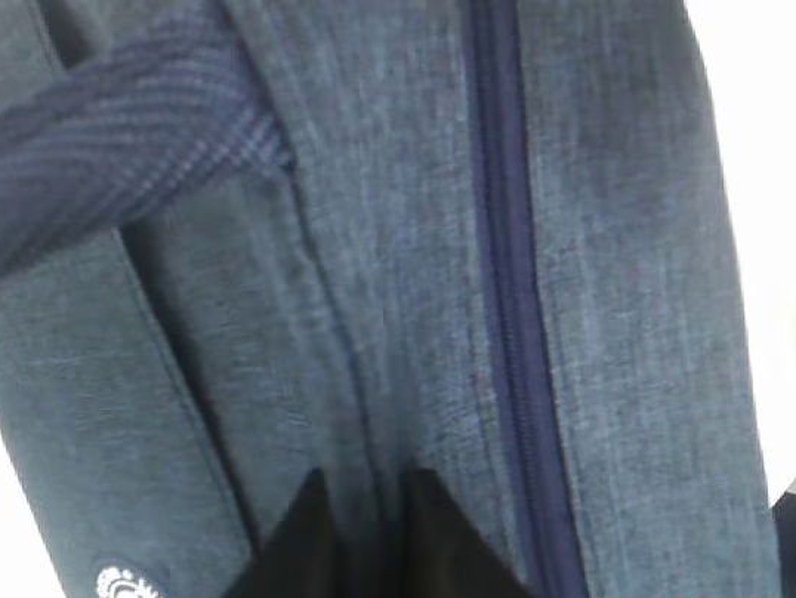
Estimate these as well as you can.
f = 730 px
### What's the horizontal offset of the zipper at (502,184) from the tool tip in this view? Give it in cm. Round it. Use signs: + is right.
+2

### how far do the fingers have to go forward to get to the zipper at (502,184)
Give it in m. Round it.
0.01

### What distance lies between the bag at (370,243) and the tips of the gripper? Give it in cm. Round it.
5

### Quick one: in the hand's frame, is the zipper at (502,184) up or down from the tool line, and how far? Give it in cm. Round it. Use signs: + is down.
-5

